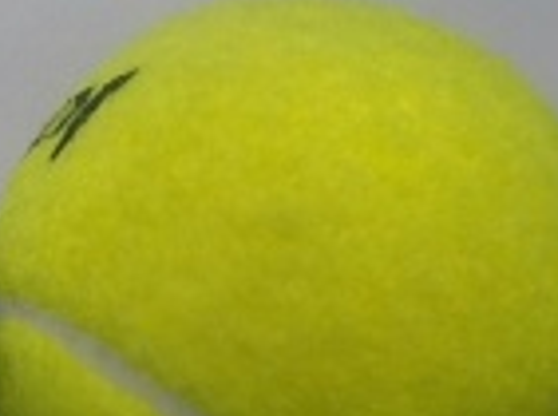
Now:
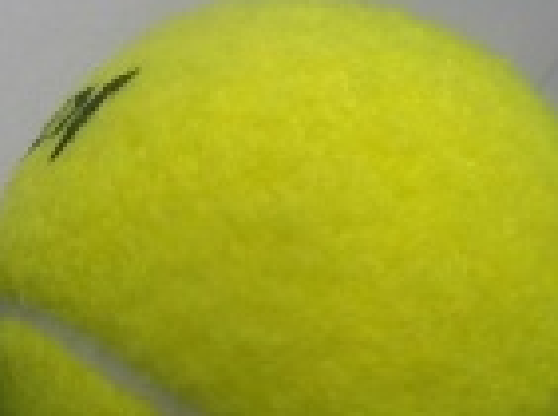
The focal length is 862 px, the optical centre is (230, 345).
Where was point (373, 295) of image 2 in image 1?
moved
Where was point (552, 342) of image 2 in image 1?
moved
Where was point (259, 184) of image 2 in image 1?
moved
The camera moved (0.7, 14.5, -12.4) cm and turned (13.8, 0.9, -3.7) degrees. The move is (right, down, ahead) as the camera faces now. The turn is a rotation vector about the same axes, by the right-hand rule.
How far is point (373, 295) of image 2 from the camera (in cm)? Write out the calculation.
In image 1: it moved, so can't triangulate
Depth by eye ≈ 7.3 cm
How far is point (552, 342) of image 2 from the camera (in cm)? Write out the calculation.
In image 1: it moved, so can't triangulate
Depth by eye ≈ 7.8 cm
